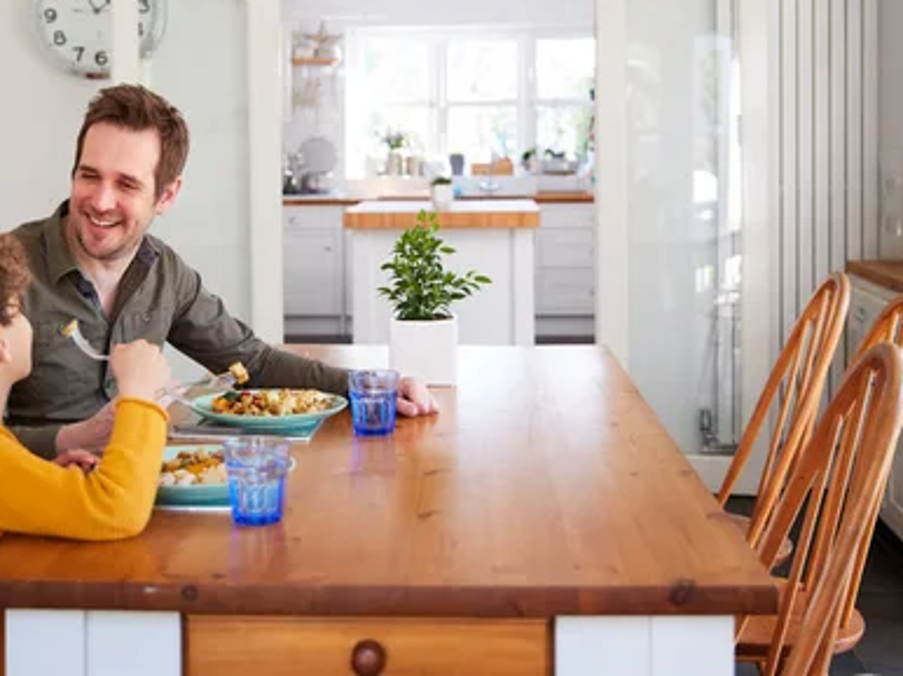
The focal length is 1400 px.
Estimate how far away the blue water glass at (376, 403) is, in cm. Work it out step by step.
Edge pixels: (373, 369), (373, 436)
Real size: about 10.3 cm
Size in the image = 436 - 369 = 67 px
Depth = focal length * real size / size in the image = 1400 * 10.3 / 67 = 215.2 cm
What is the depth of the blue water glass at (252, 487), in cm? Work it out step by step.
Edge pixels: (255, 436), (255, 526)
Real size: about 10.7 cm
Size in the image = 526 - 436 = 90 px
Depth = focal length * real size / size in the image = 1400 * 10.7 / 90 = 166.4 cm
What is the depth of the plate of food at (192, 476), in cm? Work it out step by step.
Edge pixels: (158, 486), (228, 486)
Real size: about 8.9 cm
Size in the image = 228 - 158 = 70 px
Depth = focal length * real size / size in the image = 1400 * 8.9 / 70 = 178.0 cm
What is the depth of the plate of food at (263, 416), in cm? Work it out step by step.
Edge pixels: (187, 403), (347, 403)
Real size: about 25.9 cm
Size in the image = 347 - 187 = 160 px
Depth = focal length * real size / size in the image = 1400 * 25.9 / 160 = 226.6 cm
